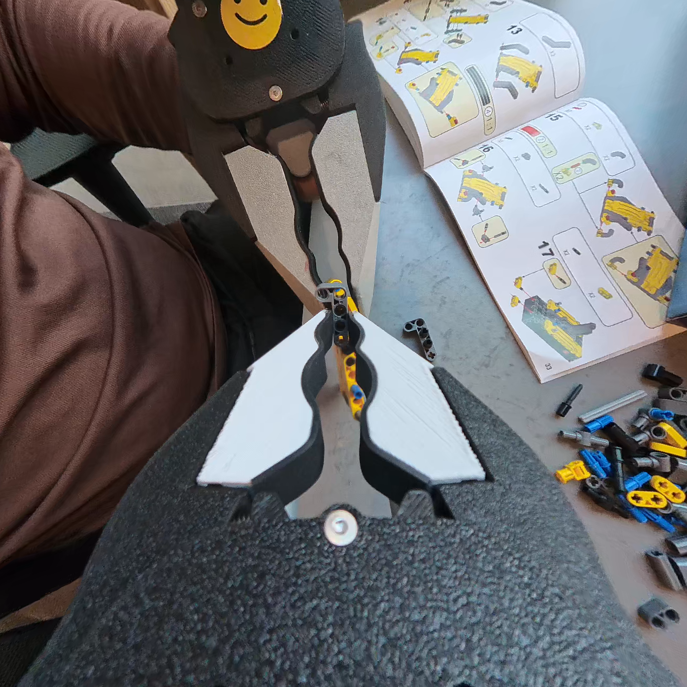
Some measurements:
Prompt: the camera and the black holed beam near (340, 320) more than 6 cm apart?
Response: yes

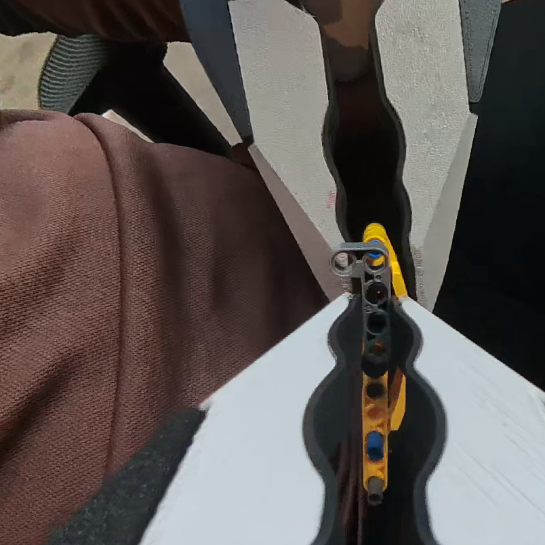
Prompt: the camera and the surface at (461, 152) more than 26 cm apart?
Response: no

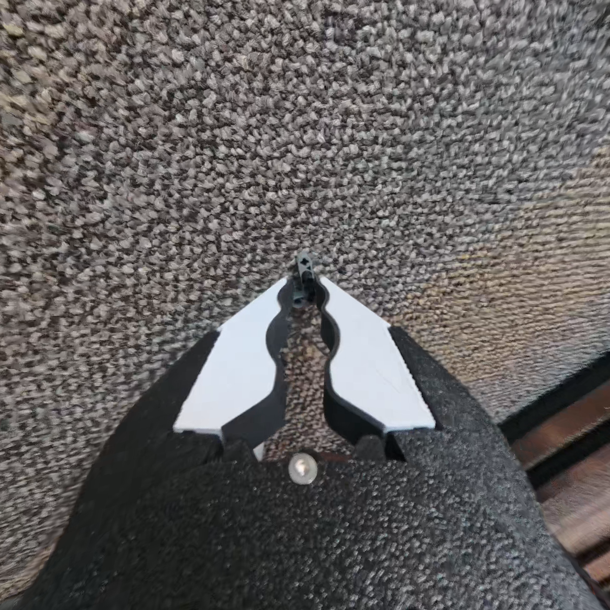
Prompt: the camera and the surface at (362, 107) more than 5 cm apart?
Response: yes

